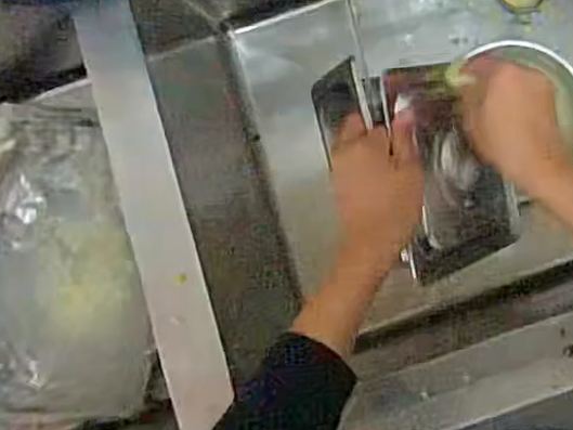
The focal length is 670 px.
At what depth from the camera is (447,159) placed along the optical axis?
1.770 ft

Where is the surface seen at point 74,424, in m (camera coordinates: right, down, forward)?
(-0.246, 0.248, 0.951)

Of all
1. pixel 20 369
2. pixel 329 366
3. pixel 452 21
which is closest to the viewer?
pixel 329 366

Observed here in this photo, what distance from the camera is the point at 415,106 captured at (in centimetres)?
50.8

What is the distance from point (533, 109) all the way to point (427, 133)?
0.284ft

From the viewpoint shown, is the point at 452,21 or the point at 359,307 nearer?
the point at 359,307

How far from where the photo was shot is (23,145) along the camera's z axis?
0.954 m

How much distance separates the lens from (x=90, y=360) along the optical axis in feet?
3.142

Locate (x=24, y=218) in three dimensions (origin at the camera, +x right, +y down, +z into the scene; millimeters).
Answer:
(-322, -5, 963)

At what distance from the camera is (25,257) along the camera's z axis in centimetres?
96.5

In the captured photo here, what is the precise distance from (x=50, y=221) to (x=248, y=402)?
0.595 meters

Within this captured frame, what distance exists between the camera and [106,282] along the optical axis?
97.0 cm

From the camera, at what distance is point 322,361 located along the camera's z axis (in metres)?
0.467

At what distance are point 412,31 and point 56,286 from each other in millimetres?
565

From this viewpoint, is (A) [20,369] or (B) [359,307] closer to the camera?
(B) [359,307]

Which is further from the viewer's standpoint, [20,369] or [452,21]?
[20,369]

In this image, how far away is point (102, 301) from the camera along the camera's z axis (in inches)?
38.10

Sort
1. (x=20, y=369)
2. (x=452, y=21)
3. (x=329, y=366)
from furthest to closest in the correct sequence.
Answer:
1. (x=20, y=369)
2. (x=452, y=21)
3. (x=329, y=366)

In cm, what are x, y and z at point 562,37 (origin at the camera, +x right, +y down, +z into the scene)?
(37.9, -24.3, 84.6)

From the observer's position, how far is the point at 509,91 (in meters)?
0.482

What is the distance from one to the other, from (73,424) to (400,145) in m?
0.633

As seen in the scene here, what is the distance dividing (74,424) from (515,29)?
0.745 metres

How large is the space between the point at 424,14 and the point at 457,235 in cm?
42.0
